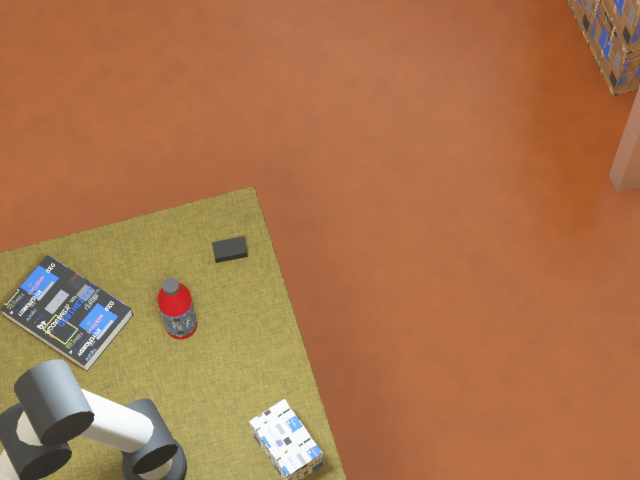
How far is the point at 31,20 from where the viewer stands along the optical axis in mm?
3813

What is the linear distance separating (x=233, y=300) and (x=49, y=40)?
147.8 cm

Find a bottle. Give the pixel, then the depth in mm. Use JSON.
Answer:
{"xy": [177, 309], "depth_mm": 2466}

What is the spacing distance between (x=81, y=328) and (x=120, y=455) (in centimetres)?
26.3

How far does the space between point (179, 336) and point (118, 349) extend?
0.12 m

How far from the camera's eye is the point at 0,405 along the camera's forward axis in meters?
2.52

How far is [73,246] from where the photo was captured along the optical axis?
2.68 metres

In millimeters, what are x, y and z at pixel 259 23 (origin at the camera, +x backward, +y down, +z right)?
(-3793, -620, -173)

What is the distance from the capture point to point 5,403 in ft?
8.28

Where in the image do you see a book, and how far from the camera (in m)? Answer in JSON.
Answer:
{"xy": [67, 312], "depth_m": 2.578}

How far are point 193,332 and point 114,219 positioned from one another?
3.273ft

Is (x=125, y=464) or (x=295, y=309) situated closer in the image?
(x=125, y=464)

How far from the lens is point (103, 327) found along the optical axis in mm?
2562

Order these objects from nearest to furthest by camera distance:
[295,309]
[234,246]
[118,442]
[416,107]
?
1. [118,442]
2. [234,246]
3. [295,309]
4. [416,107]

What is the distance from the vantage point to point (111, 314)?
257.4 cm

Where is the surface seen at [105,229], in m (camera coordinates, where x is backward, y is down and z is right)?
(-2.697, -0.021, -0.436)

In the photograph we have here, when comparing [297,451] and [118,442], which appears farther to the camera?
[297,451]

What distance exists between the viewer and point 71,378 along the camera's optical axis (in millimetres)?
2004

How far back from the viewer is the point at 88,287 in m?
2.60
